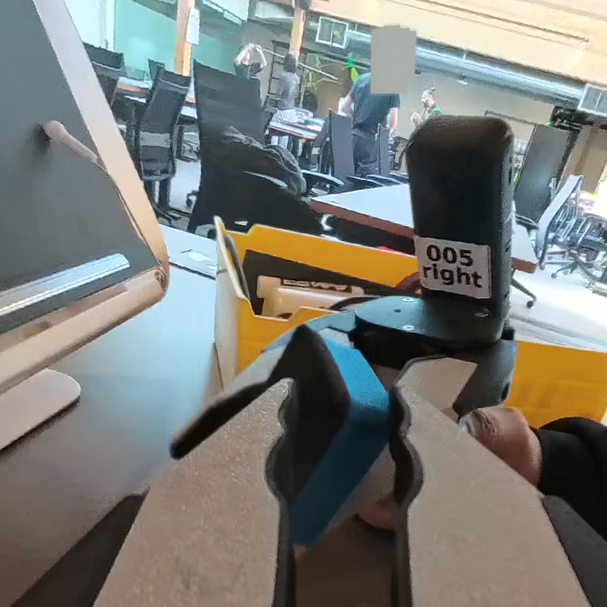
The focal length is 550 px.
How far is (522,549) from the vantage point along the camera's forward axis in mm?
74

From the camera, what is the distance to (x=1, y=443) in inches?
12.04

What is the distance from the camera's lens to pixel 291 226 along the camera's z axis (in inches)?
85.83

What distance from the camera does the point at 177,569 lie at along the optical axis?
2.93 inches

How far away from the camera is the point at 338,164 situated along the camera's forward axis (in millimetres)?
3521

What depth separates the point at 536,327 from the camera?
3.949 m

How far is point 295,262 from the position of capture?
0.498m

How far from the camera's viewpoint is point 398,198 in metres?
2.508

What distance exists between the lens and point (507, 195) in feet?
0.816
